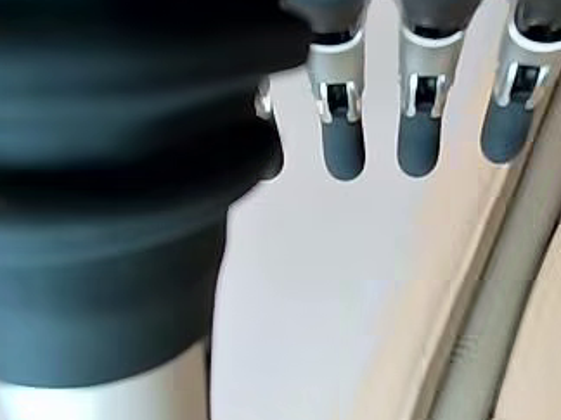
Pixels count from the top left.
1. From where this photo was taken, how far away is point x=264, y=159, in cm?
Estimated at 7.4 centimeters.
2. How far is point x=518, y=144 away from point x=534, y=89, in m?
It's about 0.021 meters.
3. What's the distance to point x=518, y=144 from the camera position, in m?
It's roughly 0.172 meters from the lens.
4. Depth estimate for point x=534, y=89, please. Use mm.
Roughly 155 millimeters from the viewpoint.
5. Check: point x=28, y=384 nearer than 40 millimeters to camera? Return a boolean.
false
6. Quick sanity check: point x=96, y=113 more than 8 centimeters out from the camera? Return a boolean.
false
